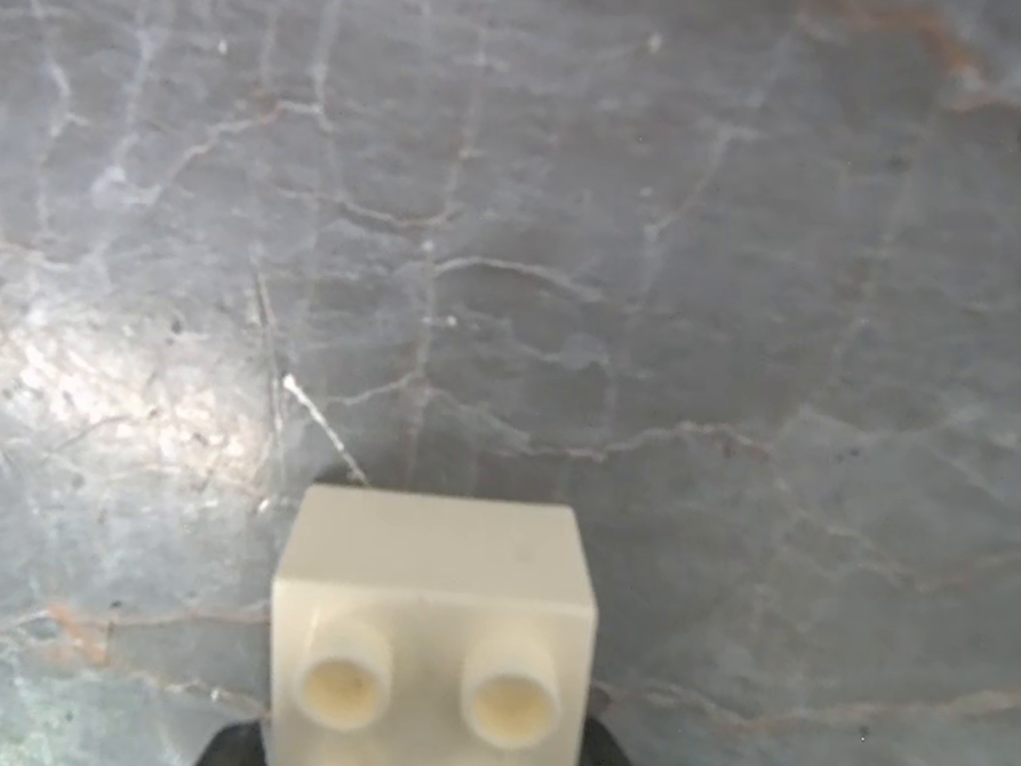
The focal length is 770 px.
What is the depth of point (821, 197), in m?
0.080
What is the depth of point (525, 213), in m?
0.083
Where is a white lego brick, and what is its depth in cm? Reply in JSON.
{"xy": [435, 614], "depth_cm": 7.6}
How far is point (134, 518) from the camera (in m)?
0.097
